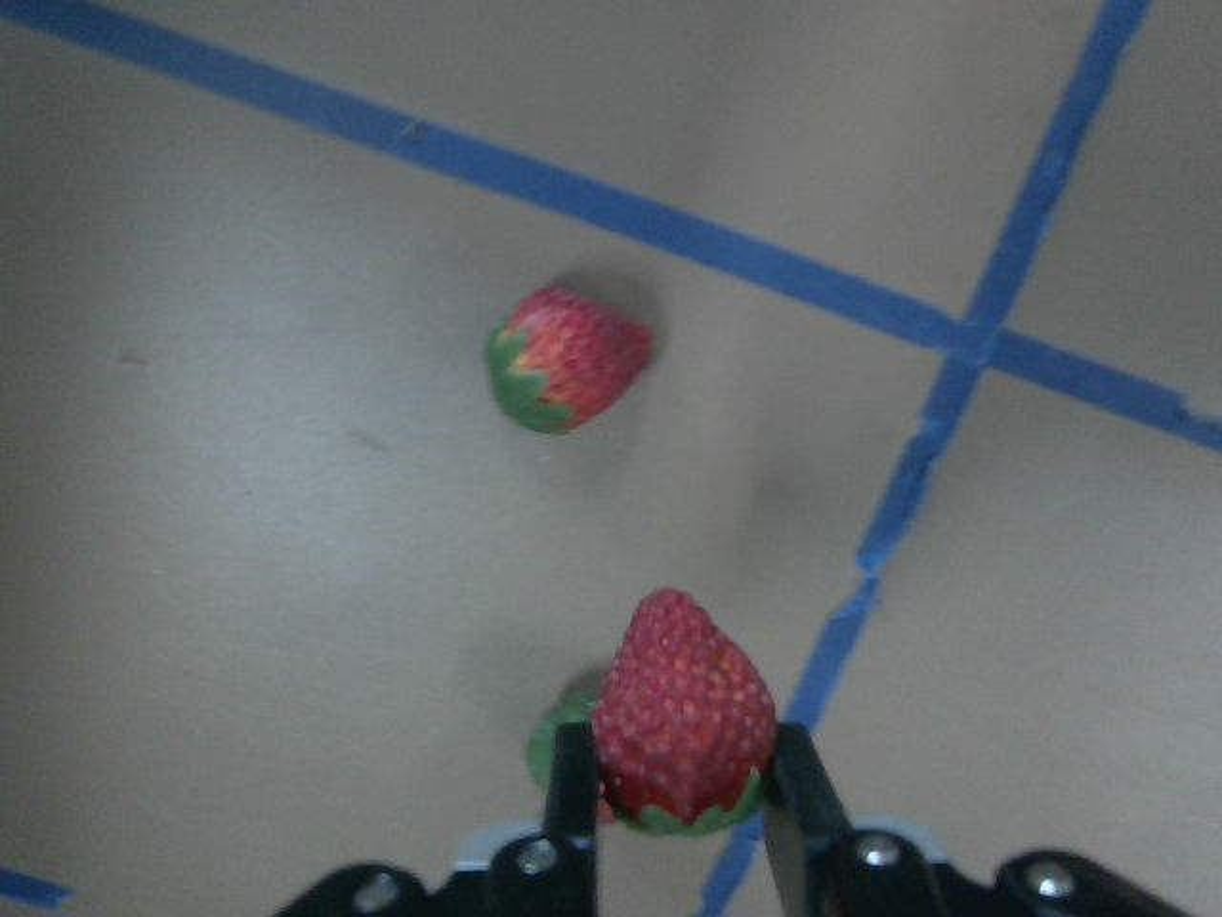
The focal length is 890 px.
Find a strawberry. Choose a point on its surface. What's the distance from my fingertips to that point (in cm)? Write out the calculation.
Where the fingertips would meet: at (681, 781), depth ~ 16.0 cm
Strawberry: at (566, 354), depth ~ 18.4 cm
Forward = object depth - fingertip depth = 18.4 - 16.0 = 2.4 cm
Right of the fingertips ~ -2.2 cm
Down from the fingertips ~ -8.0 cm
Straight-line distance = sqrt(forward**2 + right**2 + down**2) = sqrt(2.4**2 + (-2.2)**2 + (-8.0)**2) = 8.6 cm
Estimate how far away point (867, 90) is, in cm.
19.5
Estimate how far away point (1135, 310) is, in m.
0.21
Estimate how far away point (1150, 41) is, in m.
0.19
